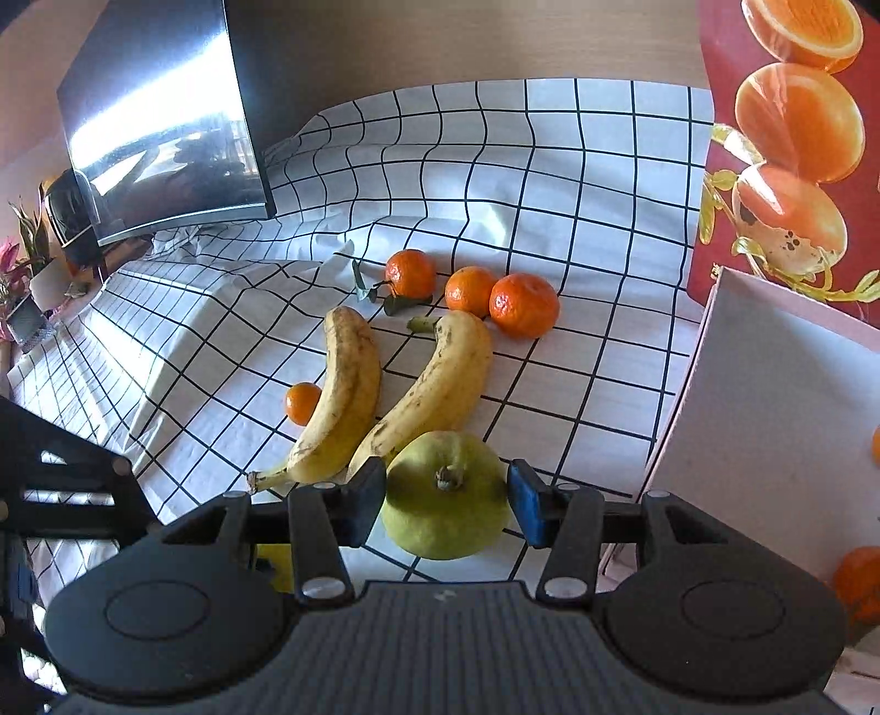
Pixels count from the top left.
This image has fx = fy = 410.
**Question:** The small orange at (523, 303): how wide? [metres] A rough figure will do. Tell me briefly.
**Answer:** A grasp on the small orange at (523, 303) requires a jaw opening of about 0.05 metres.

